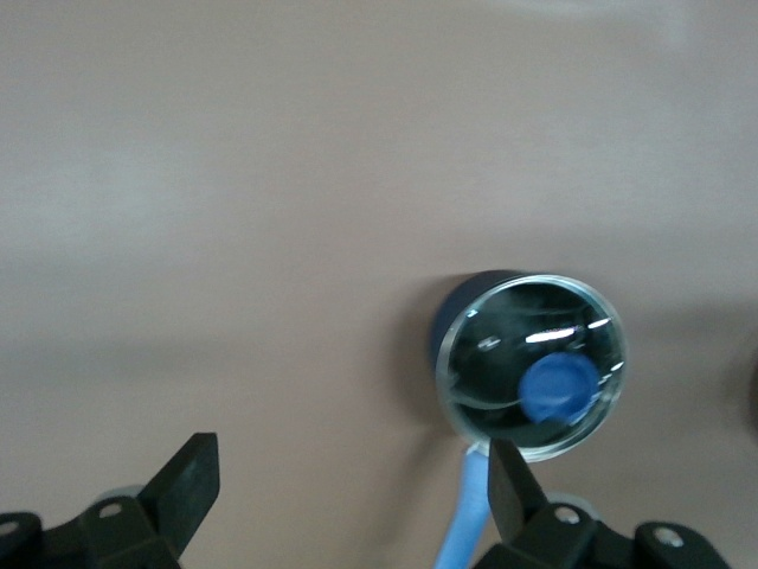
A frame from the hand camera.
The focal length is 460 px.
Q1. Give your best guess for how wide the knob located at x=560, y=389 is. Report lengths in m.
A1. around 0.064 m

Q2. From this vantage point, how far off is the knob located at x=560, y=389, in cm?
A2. around 36.4 cm

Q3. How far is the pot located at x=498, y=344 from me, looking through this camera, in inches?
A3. around 17.3 in

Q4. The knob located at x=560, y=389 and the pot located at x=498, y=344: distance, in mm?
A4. around 86 mm

